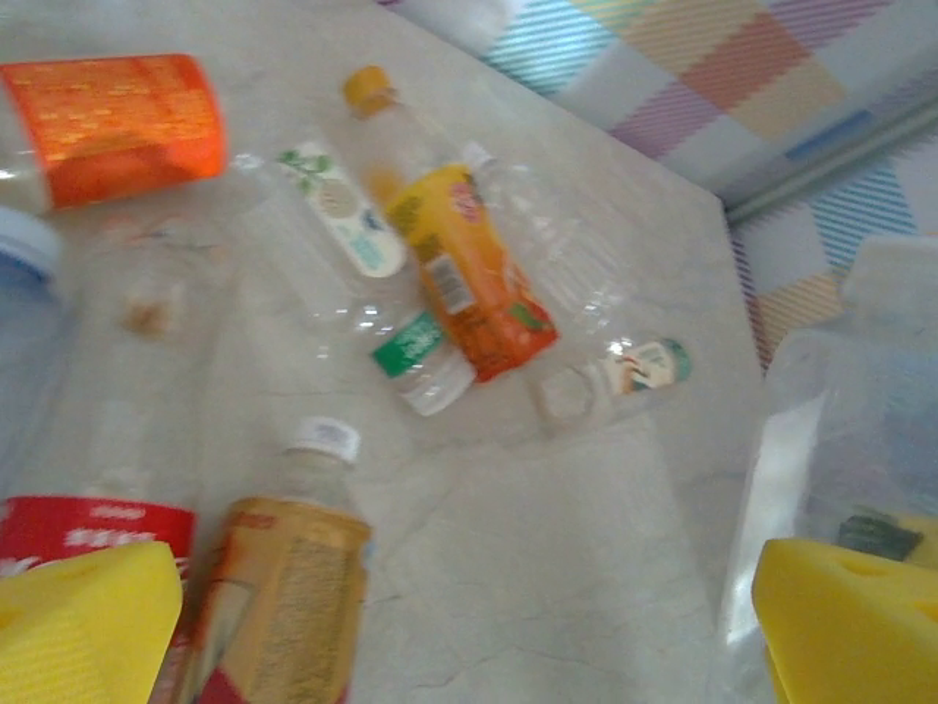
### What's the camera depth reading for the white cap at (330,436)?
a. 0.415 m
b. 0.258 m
b

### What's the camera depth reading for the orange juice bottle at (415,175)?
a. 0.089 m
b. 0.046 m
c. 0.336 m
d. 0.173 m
c

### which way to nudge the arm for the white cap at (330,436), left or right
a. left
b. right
a

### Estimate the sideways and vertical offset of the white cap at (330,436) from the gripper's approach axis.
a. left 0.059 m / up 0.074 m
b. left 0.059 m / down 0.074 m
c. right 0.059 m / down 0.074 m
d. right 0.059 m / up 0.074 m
b

